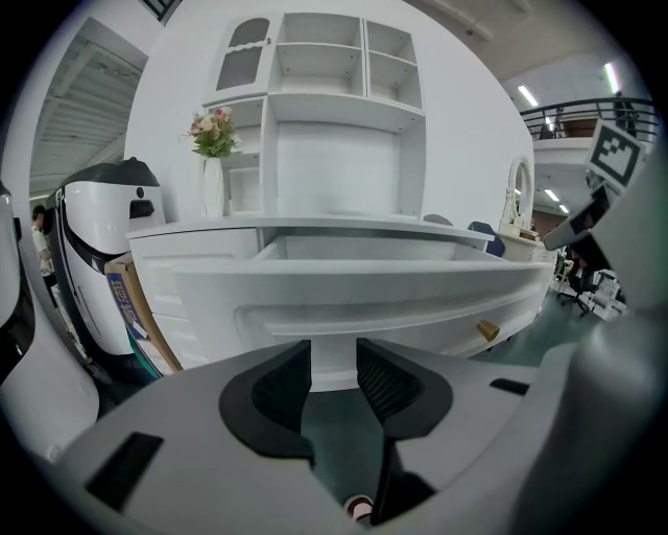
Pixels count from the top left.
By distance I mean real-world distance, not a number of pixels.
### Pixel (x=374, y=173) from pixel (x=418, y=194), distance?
0.282 meters.

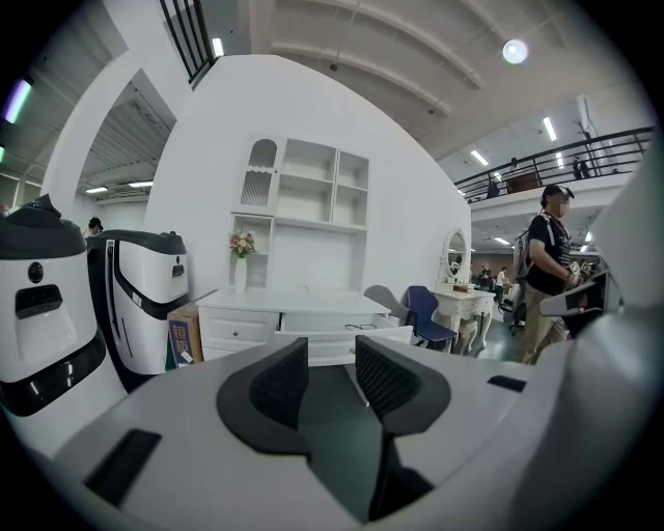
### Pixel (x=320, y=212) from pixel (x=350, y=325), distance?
0.944 meters.

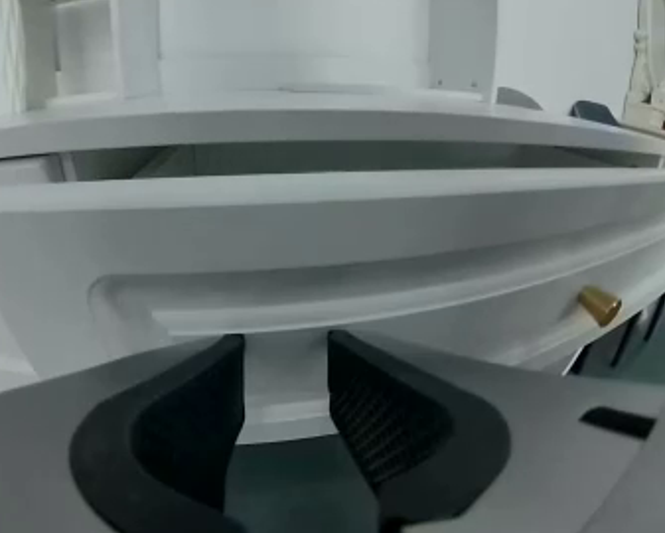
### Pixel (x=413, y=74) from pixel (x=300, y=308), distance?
0.796 meters.

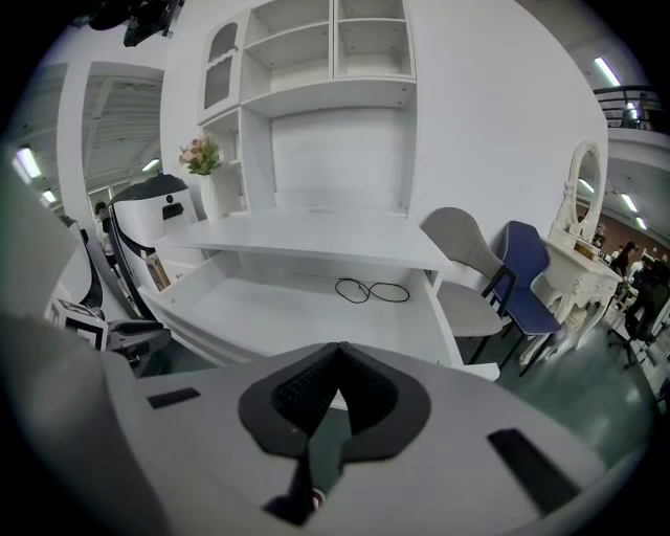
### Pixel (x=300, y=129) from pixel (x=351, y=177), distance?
0.373 meters.

